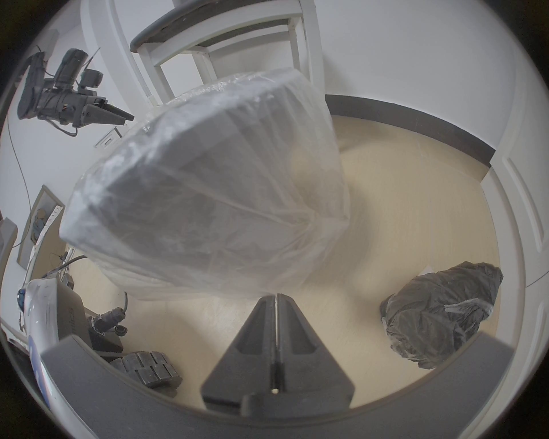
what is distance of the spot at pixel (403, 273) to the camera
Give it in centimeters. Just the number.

19.0

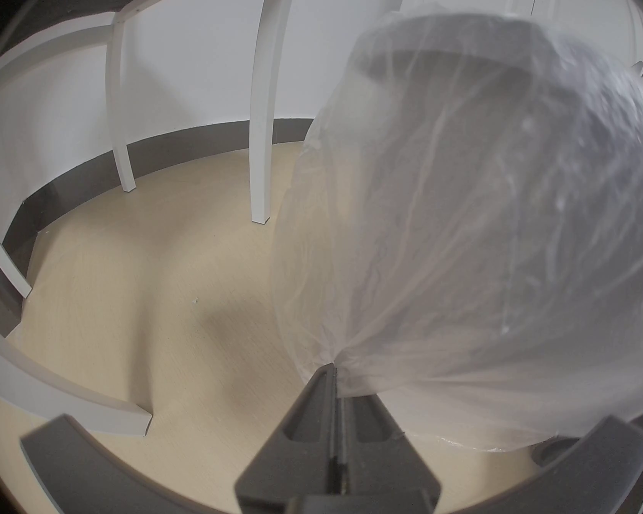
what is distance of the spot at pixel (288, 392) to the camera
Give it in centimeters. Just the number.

17.1

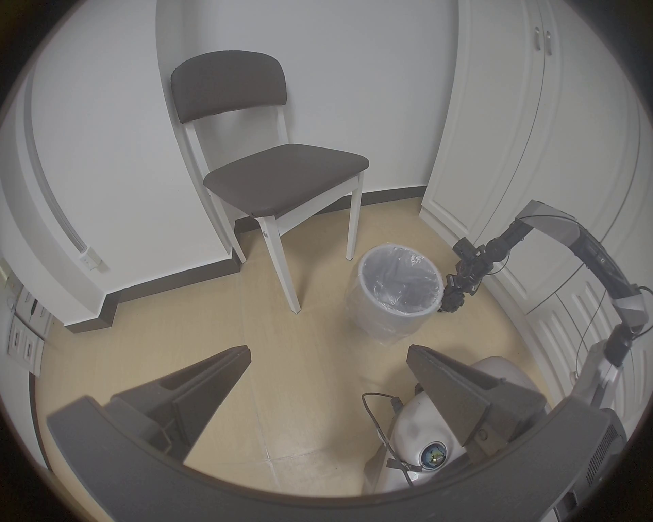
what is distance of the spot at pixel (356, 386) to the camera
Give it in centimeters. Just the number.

45.5

